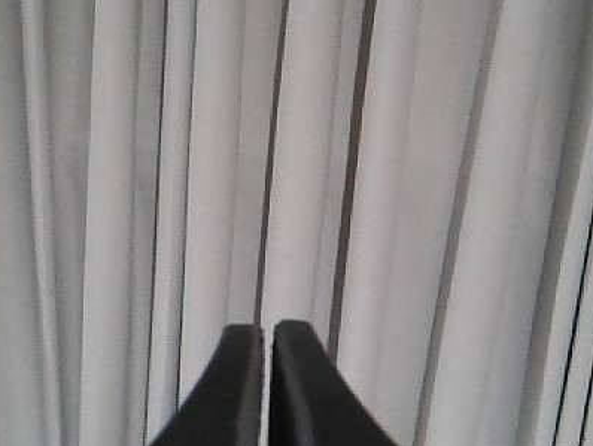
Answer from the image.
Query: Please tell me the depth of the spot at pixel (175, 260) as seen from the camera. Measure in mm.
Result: 952
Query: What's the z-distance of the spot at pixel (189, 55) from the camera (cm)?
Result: 88.5
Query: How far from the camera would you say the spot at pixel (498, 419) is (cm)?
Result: 105.2
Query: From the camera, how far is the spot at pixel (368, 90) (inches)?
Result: 36.0
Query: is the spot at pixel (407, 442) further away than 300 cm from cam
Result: No
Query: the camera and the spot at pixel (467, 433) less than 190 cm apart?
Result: Yes
